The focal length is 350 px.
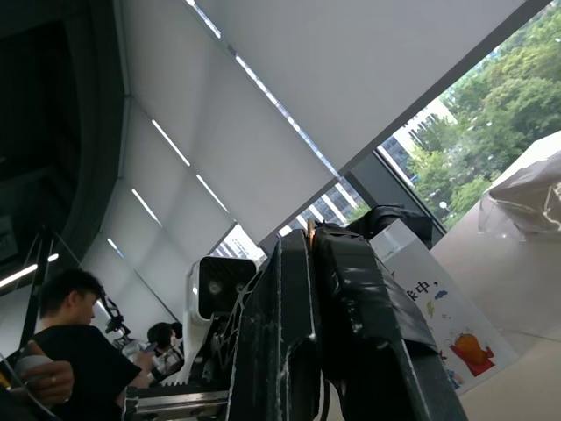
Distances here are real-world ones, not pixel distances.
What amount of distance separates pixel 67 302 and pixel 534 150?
1.391 metres

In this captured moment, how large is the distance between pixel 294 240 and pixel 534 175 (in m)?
0.440

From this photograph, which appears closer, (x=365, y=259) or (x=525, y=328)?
(x=365, y=259)

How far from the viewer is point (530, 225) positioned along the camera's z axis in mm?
430

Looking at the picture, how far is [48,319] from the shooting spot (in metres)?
1.141

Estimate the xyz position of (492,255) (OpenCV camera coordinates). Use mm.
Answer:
(317, 68, 500)

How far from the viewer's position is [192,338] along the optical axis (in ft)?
0.629

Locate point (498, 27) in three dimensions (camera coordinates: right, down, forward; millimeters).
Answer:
(645, -525, 986)

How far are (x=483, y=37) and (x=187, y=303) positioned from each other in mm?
1190

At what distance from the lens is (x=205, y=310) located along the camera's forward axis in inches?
7.50

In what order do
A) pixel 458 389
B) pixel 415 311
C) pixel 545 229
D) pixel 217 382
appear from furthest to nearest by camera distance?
1. pixel 545 229
2. pixel 458 389
3. pixel 217 382
4. pixel 415 311

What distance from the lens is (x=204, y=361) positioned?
16.5cm

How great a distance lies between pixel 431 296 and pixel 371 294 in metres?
0.287

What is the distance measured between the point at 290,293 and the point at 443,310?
29.6 centimetres

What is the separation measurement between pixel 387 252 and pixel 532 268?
8.41 inches

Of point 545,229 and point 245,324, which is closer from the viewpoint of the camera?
point 245,324

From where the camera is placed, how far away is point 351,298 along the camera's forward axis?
0.200 ft

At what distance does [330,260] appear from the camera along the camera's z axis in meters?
0.073

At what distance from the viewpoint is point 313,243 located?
8.6cm

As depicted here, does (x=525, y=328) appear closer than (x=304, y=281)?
No

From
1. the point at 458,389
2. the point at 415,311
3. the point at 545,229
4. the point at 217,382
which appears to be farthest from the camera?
the point at 545,229

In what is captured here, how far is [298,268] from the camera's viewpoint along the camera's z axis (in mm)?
69

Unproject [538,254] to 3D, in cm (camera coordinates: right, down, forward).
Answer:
(33.0, 5.8, 42.7)
